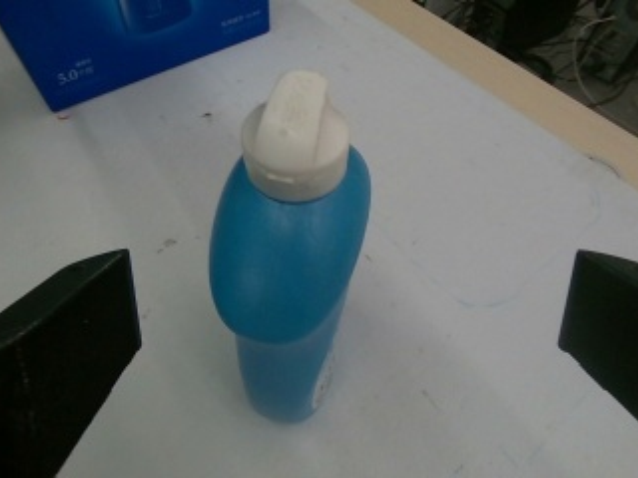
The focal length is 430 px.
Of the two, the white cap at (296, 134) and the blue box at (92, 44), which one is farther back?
The blue box lies farther out.

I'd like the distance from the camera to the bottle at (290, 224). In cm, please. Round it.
The camera is 13 centimeters from the bottle at (290, 224).

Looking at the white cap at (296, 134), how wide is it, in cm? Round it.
About 3 centimeters, judging by the image.

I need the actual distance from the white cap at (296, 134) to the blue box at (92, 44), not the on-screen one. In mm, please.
~353 millimeters

